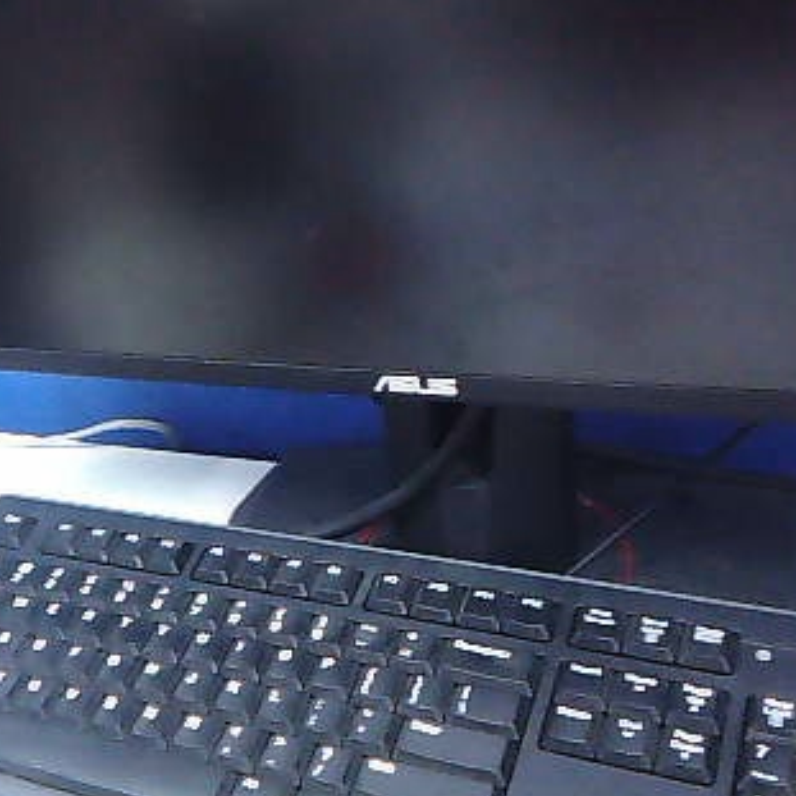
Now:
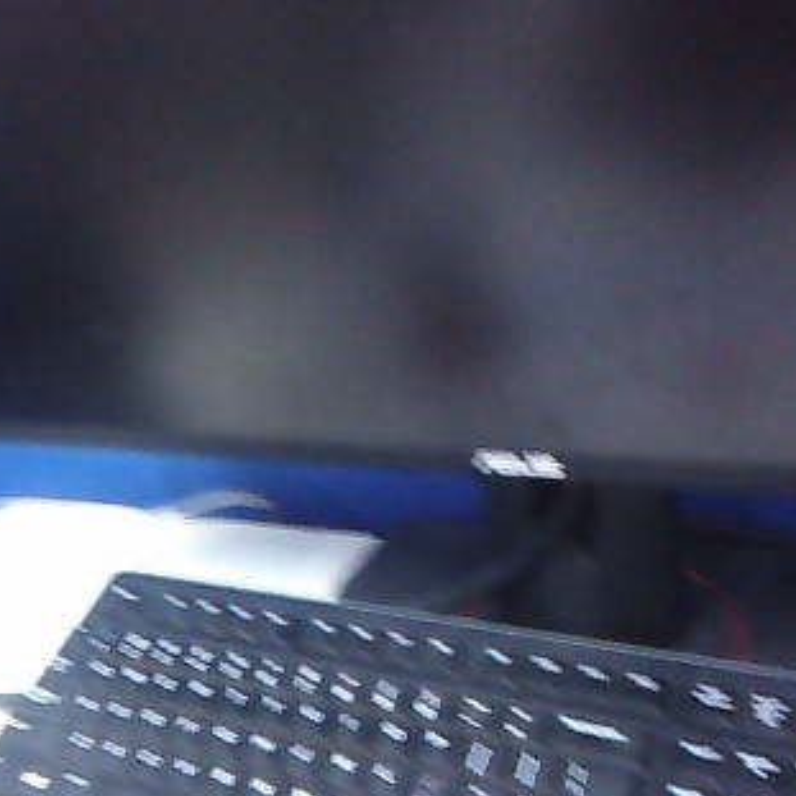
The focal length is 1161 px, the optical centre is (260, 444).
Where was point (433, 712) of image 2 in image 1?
[323, 635]
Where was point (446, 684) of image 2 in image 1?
[337, 607]
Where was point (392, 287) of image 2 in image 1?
[287, 197]
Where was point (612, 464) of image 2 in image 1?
[508, 386]
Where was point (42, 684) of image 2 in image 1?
out of view
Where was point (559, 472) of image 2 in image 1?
[453, 391]
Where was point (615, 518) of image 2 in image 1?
[509, 440]
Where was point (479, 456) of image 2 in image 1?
[376, 377]
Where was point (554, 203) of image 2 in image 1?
[452, 108]
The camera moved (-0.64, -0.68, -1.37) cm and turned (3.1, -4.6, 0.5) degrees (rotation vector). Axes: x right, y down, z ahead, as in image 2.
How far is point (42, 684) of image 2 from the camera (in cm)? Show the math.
Same point in image 1: out of view, so can't triangulate
Estimated depth ≈ 55.9 cm
